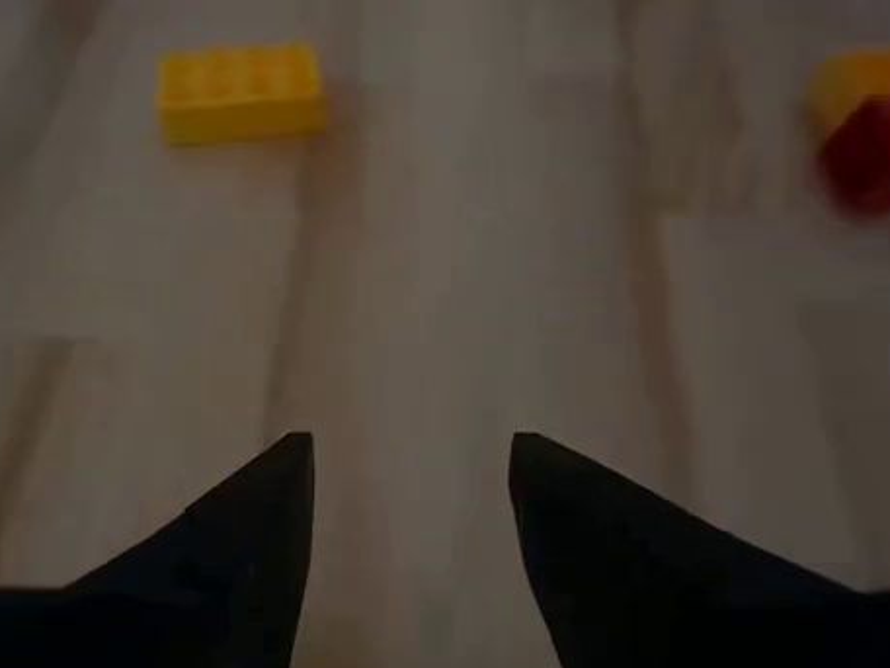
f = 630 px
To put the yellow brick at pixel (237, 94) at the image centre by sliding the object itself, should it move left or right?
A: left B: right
B

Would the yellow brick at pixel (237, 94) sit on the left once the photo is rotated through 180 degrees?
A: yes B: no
B

